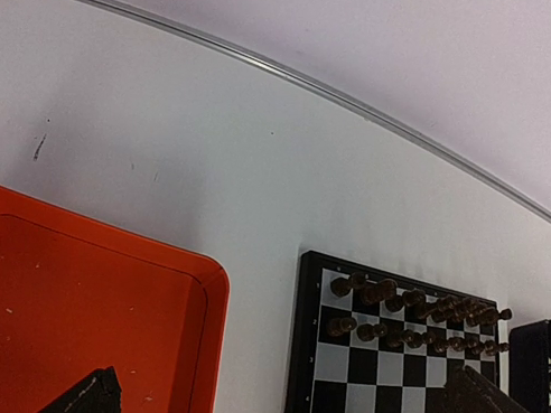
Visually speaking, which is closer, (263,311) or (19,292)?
(19,292)

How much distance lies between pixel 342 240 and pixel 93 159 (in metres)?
0.24

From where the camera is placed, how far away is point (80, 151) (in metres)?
0.28

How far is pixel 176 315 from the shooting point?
267 millimetres

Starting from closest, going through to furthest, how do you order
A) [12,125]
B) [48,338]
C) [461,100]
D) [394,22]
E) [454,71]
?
[48,338], [12,125], [394,22], [454,71], [461,100]

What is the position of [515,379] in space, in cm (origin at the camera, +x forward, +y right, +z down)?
(38.9, 30.9, 22.7)

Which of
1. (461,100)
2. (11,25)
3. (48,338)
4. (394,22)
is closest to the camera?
(48,338)

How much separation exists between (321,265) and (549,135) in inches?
17.81

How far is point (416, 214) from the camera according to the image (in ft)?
1.41

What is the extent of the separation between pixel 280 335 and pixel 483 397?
237 millimetres

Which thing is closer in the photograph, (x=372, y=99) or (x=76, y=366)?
(x=76, y=366)

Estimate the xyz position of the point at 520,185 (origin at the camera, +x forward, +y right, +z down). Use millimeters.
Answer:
(612, 459, -38)

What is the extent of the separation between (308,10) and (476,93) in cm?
25.1

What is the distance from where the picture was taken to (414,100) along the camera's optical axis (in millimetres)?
478

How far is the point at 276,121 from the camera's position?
15.35 inches

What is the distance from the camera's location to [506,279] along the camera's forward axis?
1.543 ft

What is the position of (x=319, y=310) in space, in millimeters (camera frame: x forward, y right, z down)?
(306, 36, 86)

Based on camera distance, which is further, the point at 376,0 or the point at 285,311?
the point at 376,0

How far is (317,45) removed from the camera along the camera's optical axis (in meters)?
0.42

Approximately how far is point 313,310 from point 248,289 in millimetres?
56

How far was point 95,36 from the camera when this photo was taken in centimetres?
33.4

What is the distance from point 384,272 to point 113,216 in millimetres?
250

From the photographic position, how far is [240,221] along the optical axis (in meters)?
0.33
